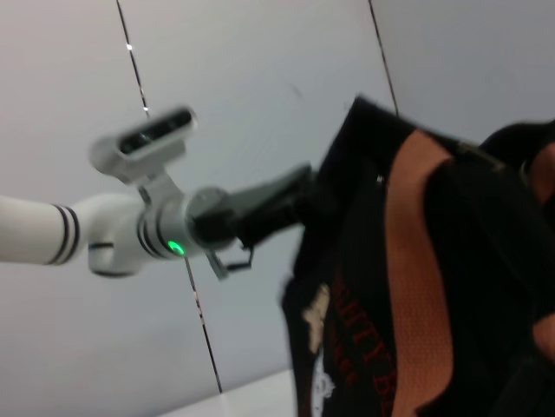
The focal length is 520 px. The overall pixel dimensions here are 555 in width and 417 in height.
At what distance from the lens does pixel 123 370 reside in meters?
0.764

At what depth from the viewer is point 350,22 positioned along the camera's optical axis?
2.888 feet

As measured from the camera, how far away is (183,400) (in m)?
0.785

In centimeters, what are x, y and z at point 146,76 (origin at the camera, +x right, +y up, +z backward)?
(-20.4, 20.0, -79.0)

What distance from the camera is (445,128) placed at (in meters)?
0.800

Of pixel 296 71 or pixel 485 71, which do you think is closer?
pixel 485 71

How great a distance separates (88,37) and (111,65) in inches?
1.95

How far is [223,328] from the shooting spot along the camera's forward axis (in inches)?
31.72

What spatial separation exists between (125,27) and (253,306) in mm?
462

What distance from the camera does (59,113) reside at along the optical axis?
75.5 centimetres

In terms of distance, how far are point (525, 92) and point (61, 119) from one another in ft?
2.033

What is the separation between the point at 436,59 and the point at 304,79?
20.7 cm

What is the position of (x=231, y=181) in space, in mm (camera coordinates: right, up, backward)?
(-80, 45, -820)

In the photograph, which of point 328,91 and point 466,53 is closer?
point 466,53

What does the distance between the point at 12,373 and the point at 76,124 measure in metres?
0.355

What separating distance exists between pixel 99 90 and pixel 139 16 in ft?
0.417

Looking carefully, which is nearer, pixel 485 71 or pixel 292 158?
pixel 485 71

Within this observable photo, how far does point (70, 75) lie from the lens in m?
0.761

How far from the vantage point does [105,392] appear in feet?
2.482

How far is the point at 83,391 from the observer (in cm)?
74.9

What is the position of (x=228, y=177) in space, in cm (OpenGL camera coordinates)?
(-8.6, 5.0, -81.9)
